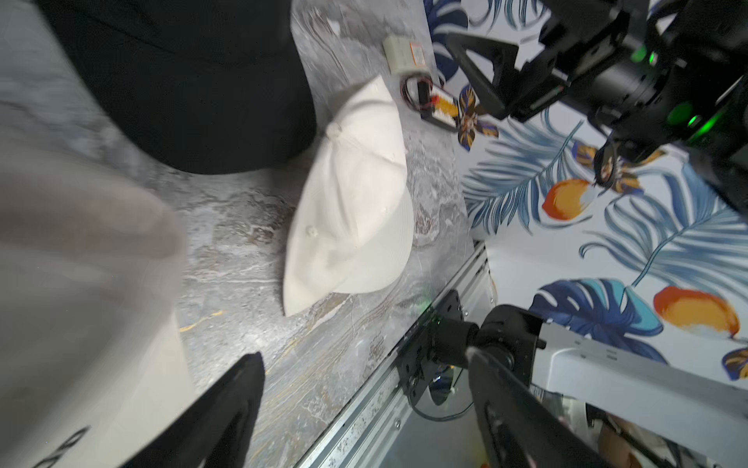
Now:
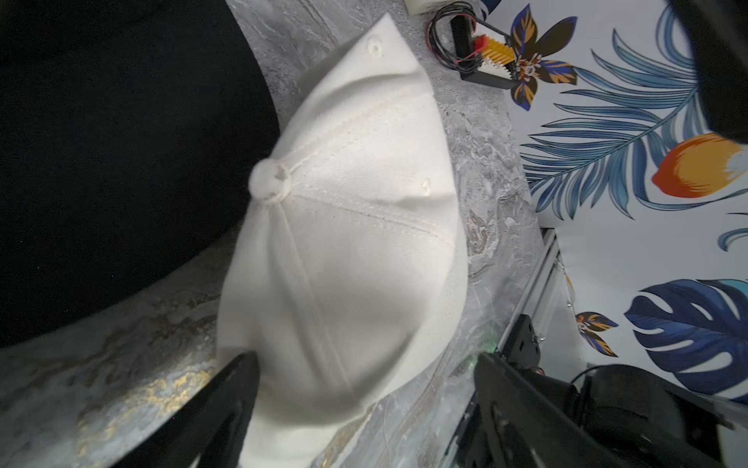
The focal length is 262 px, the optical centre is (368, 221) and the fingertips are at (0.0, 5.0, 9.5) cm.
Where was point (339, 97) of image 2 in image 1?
[359, 105]
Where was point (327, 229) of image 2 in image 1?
[354, 156]
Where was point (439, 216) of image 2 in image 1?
[397, 169]
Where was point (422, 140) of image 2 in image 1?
[388, 131]
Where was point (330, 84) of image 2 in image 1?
[355, 99]
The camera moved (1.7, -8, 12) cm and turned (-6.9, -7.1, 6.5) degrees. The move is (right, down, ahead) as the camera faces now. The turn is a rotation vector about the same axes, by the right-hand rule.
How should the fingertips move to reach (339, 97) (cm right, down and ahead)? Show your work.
In image 1: (359, 105)
Lens distortion: small
Corrected for the turn = (359, 105) rotated by (6.9, 7.1, -6.5) degrees = (376, 65)
Shift in x = 376 - 339 = 37 px
Pixels from centre = 376 - 368 = 8 px
Depth = (focal length * move right - pixels from centre * move ahead) / shift = (262 * 1.7 - 8 * 12) / 37 = (445.4 - 96) / 37 = 349.4 / 37 = 9.4 cm
Right of the camera: about -1.0 cm
Down from the camera: about -4.2 cm
From the fingertips = (right, down, depth) - fingertips = (-1.0, -4.2, 9.4) - (0.0, 5.0, 9.5) = (-1.0, -9.2, -0.1) cm
If I closed now, would that point be between the fingertips? no
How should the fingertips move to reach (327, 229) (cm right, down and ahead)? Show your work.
In image 1: (354, 156)
Lens distortion: small, but non-square pixels can throw off triangulation
Depth: about 9.2 cm
Right of the camera = (x - centre x) * depth / focal length = (327 - 368) * 9.2 / 262 = -1.4 cm
Down from the camera = (y - centre y) * depth / focal length = (229 - 221) * 9.2 / 262 = 0.3 cm
From the fingertips = (right, down, depth) - fingertips = (-1.4, 0.3, 9.2) - (0.0, 5.0, 9.5) = (-1.4, -4.7, -0.3) cm
If I closed now, would that point be between the fingertips? no
